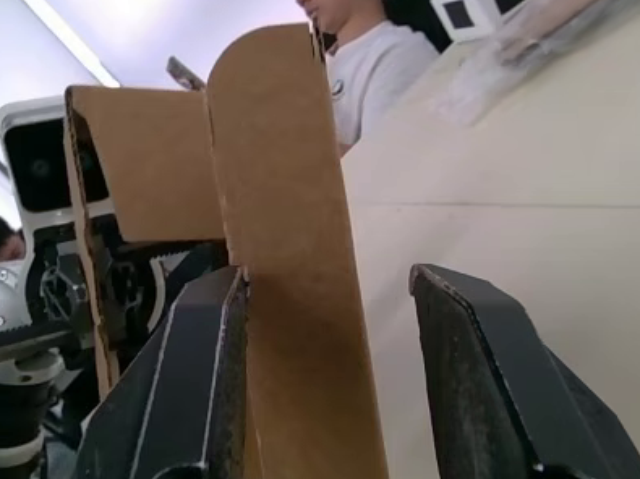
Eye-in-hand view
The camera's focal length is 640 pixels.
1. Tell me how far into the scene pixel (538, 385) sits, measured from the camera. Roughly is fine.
About 0.07 meters.
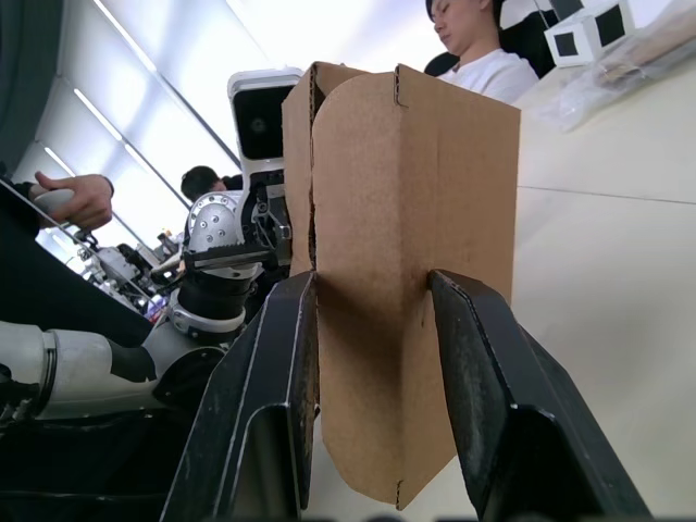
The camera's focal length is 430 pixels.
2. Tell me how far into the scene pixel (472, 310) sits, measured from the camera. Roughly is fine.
About 0.07 meters.
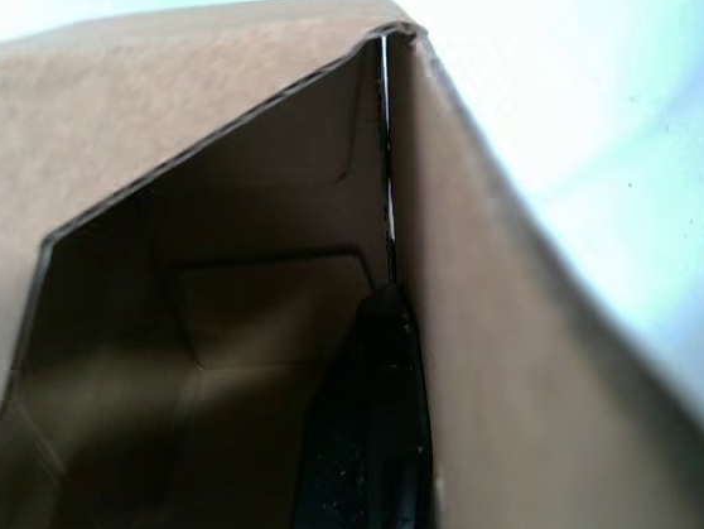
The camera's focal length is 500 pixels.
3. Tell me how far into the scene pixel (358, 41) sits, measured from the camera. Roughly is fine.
About 0.05 meters.
